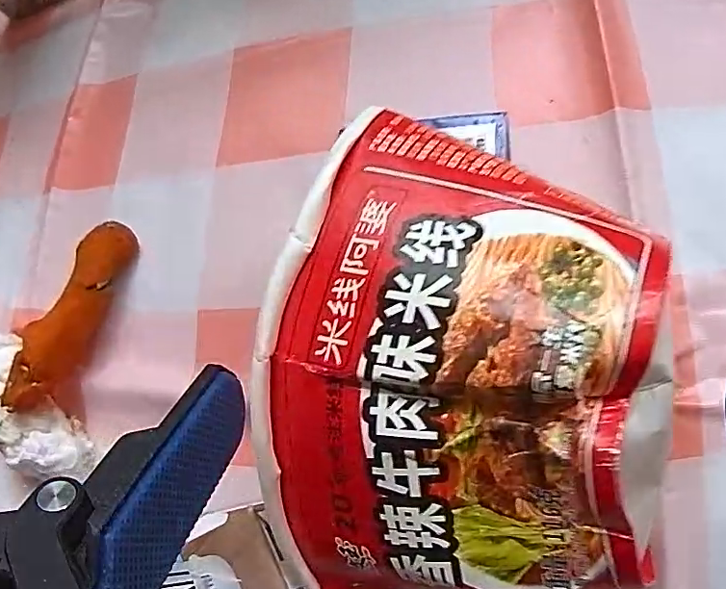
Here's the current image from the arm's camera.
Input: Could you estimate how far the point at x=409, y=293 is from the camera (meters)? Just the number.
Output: 0.122
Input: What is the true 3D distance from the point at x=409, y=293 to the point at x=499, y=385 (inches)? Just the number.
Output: 1.1
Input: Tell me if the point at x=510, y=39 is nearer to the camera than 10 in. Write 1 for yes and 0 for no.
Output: 1
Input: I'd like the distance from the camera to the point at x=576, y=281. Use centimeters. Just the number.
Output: 10.9
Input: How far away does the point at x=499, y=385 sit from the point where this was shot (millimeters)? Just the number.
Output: 107
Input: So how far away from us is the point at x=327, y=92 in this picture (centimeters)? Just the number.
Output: 21.8
